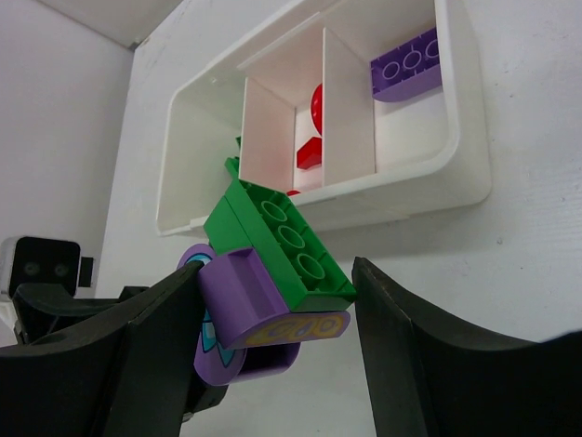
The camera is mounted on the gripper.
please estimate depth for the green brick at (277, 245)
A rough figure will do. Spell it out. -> One hundred thirty-two millimetres
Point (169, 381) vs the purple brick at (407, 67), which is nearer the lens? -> Point (169, 381)
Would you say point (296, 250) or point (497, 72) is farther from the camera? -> Point (497, 72)
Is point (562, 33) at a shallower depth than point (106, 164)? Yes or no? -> Yes
